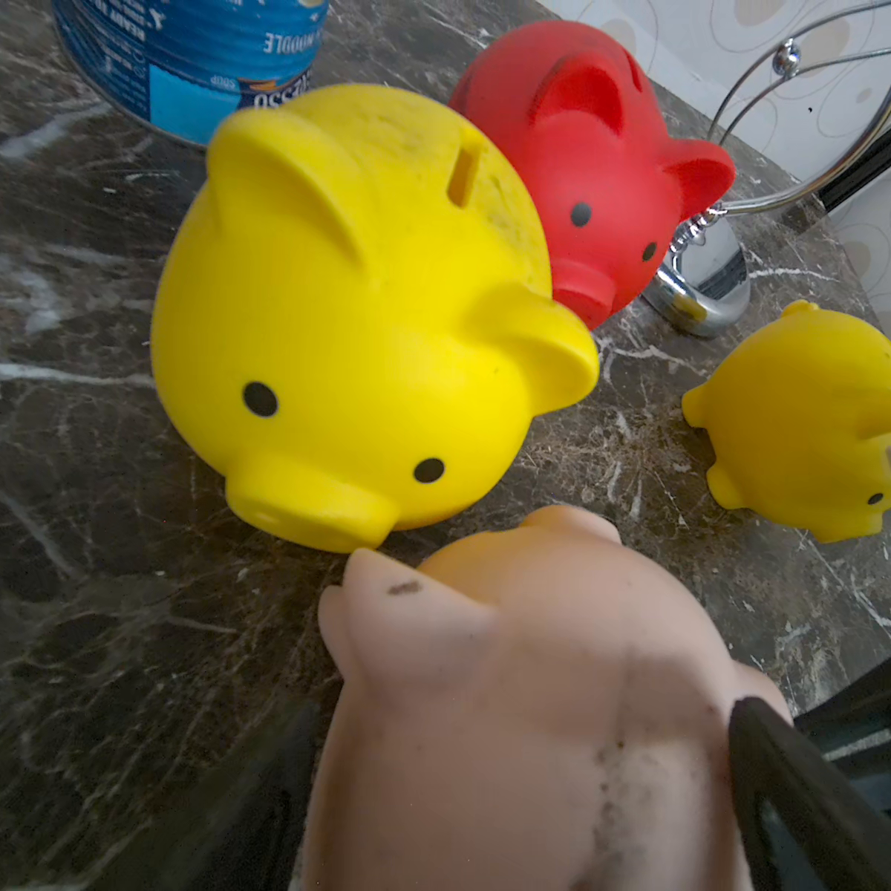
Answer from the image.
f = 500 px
Going 30 cm along the direction the fingers point: short of the blue-labelled tin can still?
No.
How far to the left or right of where the gripper is pointing is the large yellow piggy bank at 367,344? [centimetres] Reply in plain English.
Just about 3.1 cm to the left.
For alignment with the large yellow piggy bank at 367,344, how much vertical motion in the tool frame does the gripper need? [centimetres] Reply in plain English.
Just 5.9 cm up.
How far forward is the large yellow piggy bank at 367,344, measured from the fingertips along where the gripper points? [centimetres] Reply in plain English.
Close to 3.7 cm.
Side offset from my fingertips to the blue-labelled tin can? [centimetres] Reply in plain English.
That's 11.1 cm to the left.
